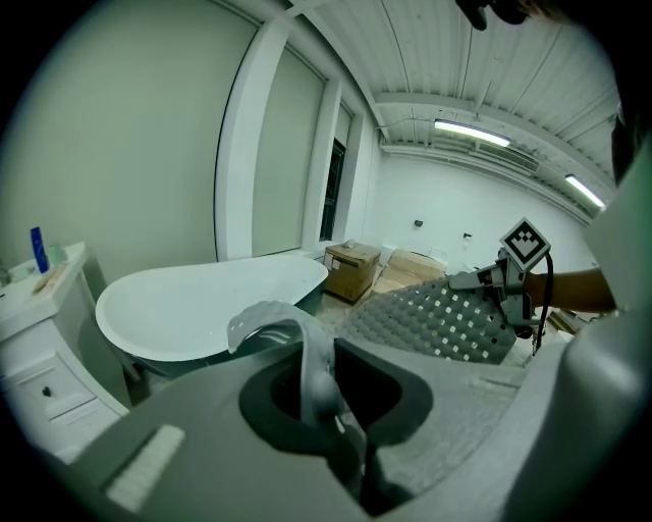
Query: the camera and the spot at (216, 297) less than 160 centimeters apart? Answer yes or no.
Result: Yes
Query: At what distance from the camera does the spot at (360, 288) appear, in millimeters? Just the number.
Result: 1476
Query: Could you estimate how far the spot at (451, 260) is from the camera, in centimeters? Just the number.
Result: 248.8
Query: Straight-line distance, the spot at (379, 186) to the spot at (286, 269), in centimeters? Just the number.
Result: 261.0
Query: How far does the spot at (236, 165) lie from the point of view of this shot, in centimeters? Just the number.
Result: 78.1
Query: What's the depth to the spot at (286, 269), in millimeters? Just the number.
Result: 1135
